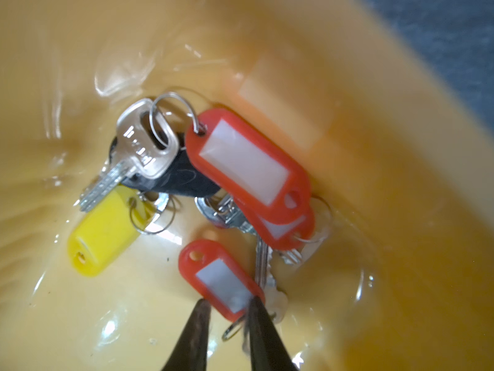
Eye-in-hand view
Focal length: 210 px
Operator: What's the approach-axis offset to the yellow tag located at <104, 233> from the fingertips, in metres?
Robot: 0.01 metres forward.
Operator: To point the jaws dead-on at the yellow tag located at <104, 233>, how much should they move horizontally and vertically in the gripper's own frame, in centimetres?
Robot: Go 5 centimetres left and 3 centimetres up.
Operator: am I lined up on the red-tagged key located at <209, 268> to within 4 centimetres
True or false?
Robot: true
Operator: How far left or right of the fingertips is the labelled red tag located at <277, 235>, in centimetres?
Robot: Roughly 2 centimetres right.
